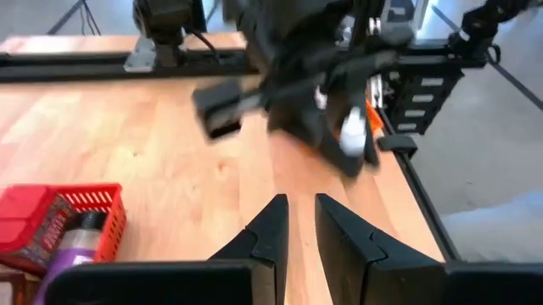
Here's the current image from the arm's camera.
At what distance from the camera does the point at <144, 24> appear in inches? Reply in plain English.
The estimated depth of the point at <144, 24> from the camera is 18.1 in.
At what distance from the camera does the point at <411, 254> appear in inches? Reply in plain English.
The estimated depth of the point at <411, 254> from the camera is 2.4 in.
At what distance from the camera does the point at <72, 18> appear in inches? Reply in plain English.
The estimated depth of the point at <72, 18> from the camera is 99.1 in.
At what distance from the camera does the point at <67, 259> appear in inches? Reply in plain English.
The estimated depth of the point at <67, 259> from the camera is 10.0 in.
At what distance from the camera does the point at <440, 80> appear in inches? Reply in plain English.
The estimated depth of the point at <440, 80> from the camera is 22.7 in.
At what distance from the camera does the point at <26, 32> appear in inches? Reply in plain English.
The estimated depth of the point at <26, 32> from the camera is 90.4 in.
